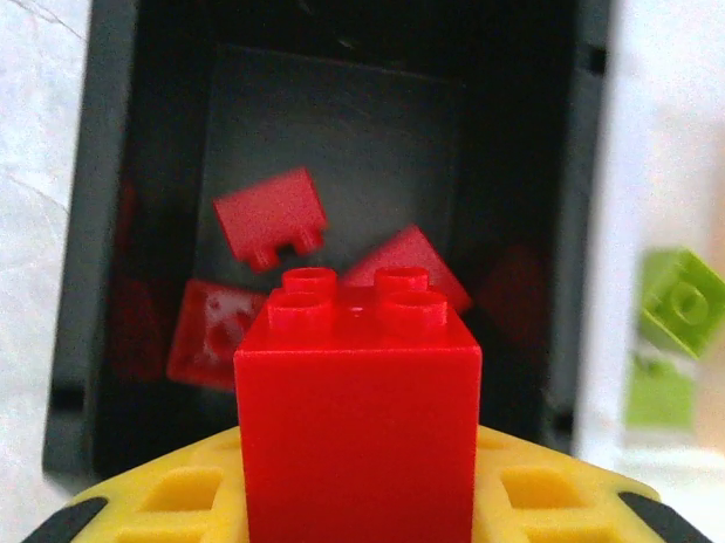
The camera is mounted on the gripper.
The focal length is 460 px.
closer to camera: pixel (534, 102) or the red brick seen at (357, 418)?
A. pixel (534, 102)
B. the red brick seen at (357, 418)
-> B.
Guess how far the black bin seen at (76, 284) is from the lens.
A. 94 mm
B. 50 mm
-> A.
Farther one, pixel (216, 112) or pixel (82, 320)?
A. pixel (82, 320)
B. pixel (216, 112)
-> B.
If you measured from the camera, would pixel (49, 78) or pixel (230, 510) be closer?
A. pixel (49, 78)
B. pixel (230, 510)
-> B.
Say which is nearer to the lens: pixel (95, 411) or pixel (717, 301).
A. pixel (95, 411)
B. pixel (717, 301)
-> A.
